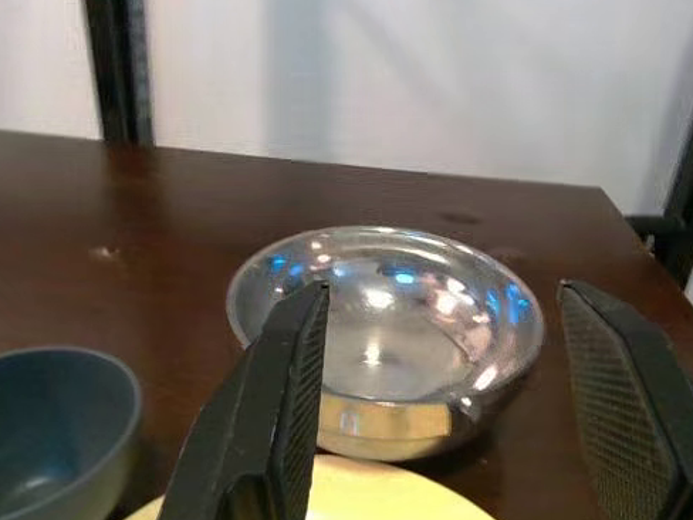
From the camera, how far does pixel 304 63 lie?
2.987 feet

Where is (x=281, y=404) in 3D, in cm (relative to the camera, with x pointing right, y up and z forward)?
(-0.8, -1.9, 7.7)

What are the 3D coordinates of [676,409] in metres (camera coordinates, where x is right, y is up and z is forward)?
(0.042, -0.019, 0.072)

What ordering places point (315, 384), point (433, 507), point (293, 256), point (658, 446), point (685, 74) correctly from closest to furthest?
1. point (658, 446)
2. point (315, 384)
3. point (433, 507)
4. point (293, 256)
5. point (685, 74)

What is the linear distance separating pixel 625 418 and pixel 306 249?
27.8 centimetres

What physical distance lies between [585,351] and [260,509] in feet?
0.19

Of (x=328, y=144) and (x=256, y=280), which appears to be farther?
(x=328, y=144)

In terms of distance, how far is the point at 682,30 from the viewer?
2.770 feet

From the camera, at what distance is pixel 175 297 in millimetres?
415

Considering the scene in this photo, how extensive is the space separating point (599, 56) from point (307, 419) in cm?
94.8

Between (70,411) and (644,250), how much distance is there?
47.7 cm

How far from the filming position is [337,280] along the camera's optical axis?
34.7 centimetres

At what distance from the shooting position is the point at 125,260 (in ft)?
1.50

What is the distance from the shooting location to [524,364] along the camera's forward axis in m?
0.26

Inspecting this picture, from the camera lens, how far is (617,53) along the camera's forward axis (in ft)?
2.84

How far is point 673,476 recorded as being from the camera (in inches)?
2.60

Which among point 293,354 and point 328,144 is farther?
point 328,144

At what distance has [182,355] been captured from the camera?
35.8cm

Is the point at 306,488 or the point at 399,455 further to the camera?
the point at 399,455

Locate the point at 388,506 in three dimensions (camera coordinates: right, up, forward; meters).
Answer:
(0.019, -0.107, 0.255)

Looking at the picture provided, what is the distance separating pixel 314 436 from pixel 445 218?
1.571ft

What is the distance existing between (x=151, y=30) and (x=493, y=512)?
87.8 cm

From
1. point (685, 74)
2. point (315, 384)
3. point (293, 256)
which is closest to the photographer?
point (315, 384)
